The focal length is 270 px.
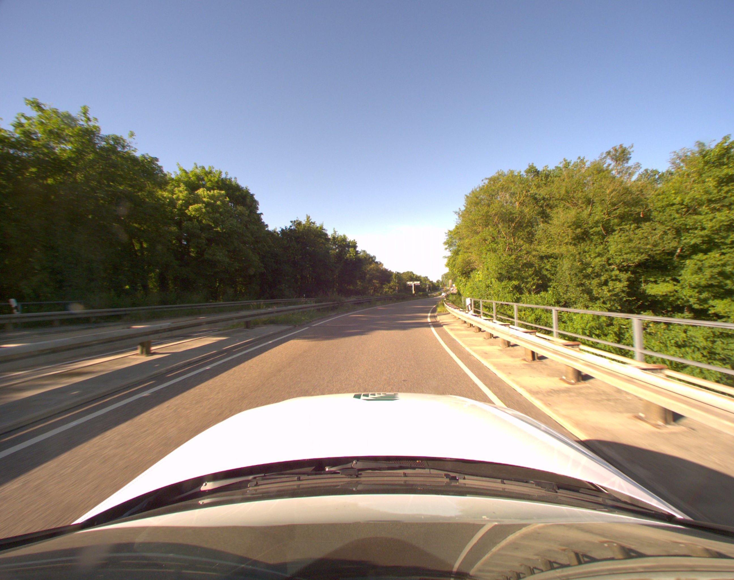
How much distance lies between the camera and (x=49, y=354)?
13.0 ft

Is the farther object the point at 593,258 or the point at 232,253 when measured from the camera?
the point at 232,253

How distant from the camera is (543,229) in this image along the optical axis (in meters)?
16.2

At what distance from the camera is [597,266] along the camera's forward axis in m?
13.1

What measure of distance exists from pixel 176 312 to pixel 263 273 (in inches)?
586

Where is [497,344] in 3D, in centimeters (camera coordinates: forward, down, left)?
(735, 149, -336)

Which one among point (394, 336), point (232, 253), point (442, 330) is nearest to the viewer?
point (394, 336)

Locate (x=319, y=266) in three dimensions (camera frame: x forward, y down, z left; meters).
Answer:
(39.88, -3.06, 7.61)

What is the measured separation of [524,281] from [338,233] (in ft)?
136

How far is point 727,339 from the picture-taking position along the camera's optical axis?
42.0 ft

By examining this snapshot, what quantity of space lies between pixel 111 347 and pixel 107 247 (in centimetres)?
1506

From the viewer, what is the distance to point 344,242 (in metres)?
50.2

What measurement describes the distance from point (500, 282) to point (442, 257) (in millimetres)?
18642

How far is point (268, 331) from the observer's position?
9.48 m

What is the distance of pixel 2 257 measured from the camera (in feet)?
48.0

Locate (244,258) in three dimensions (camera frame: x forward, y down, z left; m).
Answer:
(26.18, -2.77, 12.17)

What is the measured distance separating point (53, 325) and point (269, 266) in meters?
20.4

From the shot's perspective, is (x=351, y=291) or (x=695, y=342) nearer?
(x=695, y=342)

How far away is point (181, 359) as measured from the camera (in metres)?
5.61

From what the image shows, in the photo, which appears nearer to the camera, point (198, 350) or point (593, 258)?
point (198, 350)

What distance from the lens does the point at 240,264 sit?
27539 mm

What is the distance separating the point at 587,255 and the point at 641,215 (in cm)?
327

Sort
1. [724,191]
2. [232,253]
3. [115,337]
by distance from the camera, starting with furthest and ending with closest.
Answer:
[232,253] → [724,191] → [115,337]
